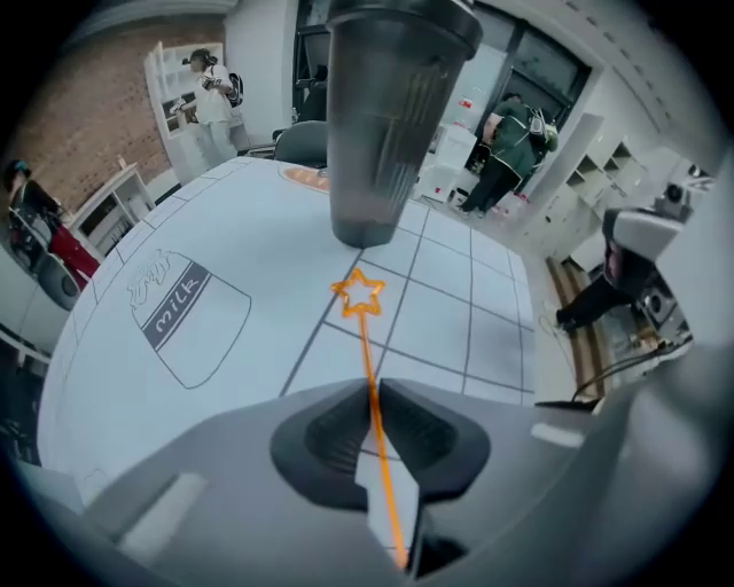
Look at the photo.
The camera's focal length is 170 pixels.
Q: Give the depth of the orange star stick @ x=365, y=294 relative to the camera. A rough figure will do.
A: 14 centimeters
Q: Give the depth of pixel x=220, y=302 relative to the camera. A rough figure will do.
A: 12 centimeters
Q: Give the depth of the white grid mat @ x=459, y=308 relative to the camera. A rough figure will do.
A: 15 centimeters
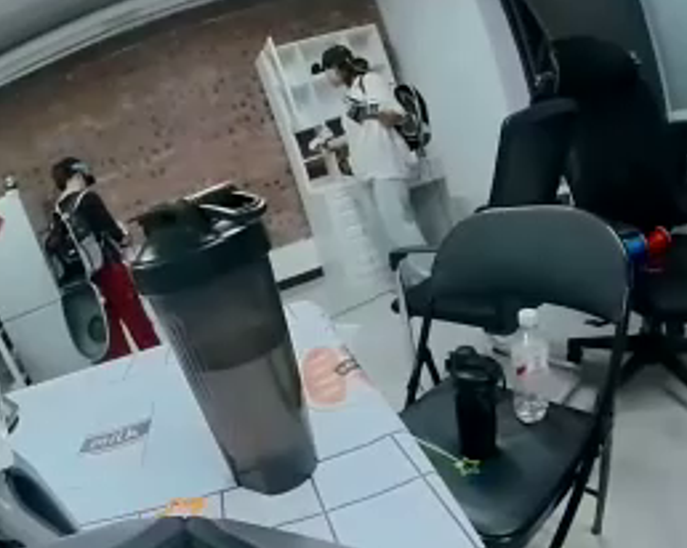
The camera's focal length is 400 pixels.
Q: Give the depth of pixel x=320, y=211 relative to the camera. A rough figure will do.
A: 318 centimeters
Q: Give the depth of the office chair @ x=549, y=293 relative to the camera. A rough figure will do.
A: 85 centimeters
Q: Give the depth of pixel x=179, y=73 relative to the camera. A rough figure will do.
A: 298 centimeters
